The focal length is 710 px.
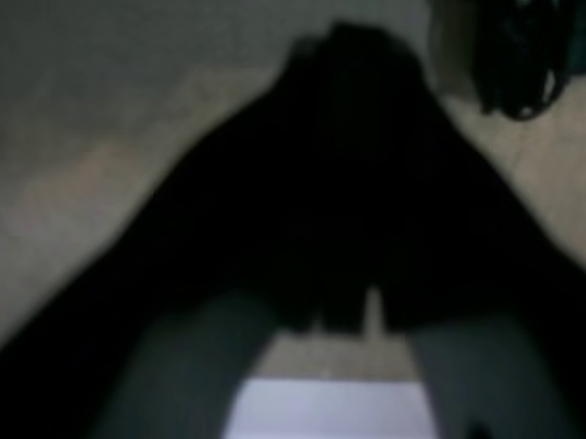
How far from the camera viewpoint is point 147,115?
753mm

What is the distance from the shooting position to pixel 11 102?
757mm

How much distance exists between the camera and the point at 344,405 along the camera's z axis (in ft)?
3.490

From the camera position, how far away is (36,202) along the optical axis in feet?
2.821

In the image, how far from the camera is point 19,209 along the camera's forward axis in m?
0.870

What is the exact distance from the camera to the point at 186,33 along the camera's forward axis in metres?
0.674

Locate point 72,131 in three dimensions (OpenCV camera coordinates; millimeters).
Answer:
(-236, -96, 778)

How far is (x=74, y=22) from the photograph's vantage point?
680mm

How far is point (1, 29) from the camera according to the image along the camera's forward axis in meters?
0.694

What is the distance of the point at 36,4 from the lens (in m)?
0.670

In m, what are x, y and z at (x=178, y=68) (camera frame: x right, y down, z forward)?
(-0.113, -0.151, 0.705)
